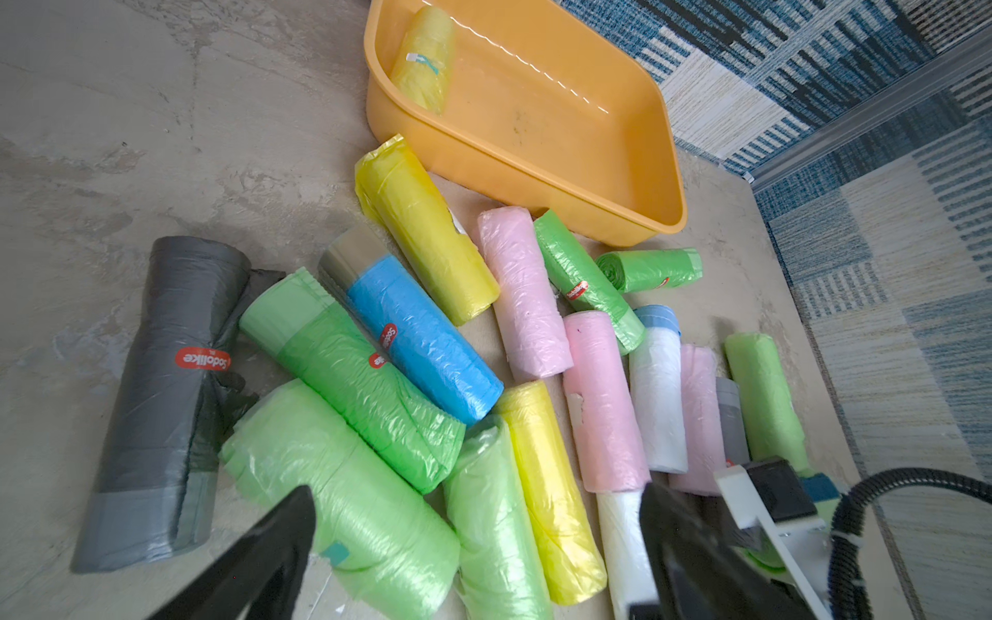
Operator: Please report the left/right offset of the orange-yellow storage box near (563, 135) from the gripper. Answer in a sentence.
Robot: The left/right gap between the gripper fingers and the orange-yellow storage box near (563, 135) measures 10.5 centimetres to the right.
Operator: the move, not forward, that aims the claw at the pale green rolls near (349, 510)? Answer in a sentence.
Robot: To center the pale green rolls near (349, 510) on the tool axis, the gripper moves 6.4 centimetres to the left and 7.6 centimetres down.
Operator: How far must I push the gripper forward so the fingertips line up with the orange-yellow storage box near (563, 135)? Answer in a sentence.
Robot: Depth-wise, along the approach, the orange-yellow storage box near (563, 135) lies in front of the fingers by 40.7 centimetres.
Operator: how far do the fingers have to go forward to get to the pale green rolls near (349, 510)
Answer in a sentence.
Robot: Looking down the gripper's axis, the fingertips are behind the pale green rolls near (349, 510) by 4.7 centimetres.
